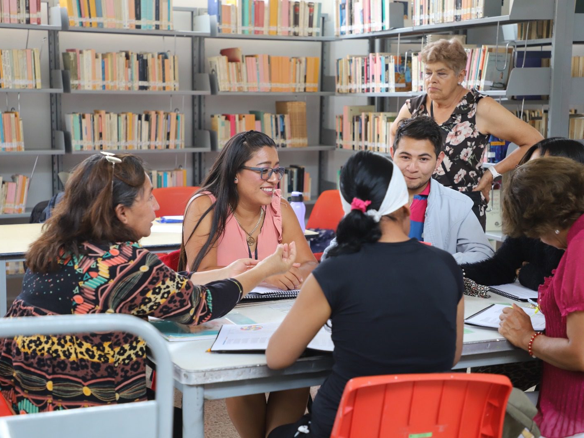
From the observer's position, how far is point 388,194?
1.49 meters

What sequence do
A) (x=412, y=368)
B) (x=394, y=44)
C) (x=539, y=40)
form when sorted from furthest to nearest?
(x=394, y=44), (x=539, y=40), (x=412, y=368)

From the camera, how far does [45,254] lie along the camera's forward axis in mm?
1592

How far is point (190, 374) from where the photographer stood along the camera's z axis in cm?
151

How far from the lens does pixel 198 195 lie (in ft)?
8.39

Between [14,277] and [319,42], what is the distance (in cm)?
312

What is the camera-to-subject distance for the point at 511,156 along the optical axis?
11.9 feet

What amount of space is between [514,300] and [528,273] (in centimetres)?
17

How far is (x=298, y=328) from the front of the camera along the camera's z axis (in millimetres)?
1490

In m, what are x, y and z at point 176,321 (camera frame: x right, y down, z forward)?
(-0.28, 0.25, 1.72)

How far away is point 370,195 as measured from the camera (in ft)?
4.89

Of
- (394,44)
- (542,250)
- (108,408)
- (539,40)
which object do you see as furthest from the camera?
(394,44)

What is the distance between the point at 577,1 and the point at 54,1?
350 centimetres

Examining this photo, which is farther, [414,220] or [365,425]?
[414,220]

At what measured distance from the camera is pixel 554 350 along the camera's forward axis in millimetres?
1713

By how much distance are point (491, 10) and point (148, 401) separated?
3616mm

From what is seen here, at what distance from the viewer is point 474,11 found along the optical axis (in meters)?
4.31

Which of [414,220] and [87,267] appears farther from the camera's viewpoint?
[414,220]

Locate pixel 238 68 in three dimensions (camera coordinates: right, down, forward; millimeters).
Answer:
(-410, -1160, 5447)

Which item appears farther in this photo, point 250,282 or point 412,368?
point 250,282

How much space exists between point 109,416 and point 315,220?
2.95 meters

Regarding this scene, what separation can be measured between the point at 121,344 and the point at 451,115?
2329 millimetres

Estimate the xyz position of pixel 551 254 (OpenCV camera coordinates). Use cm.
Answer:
(81, 11, 224)
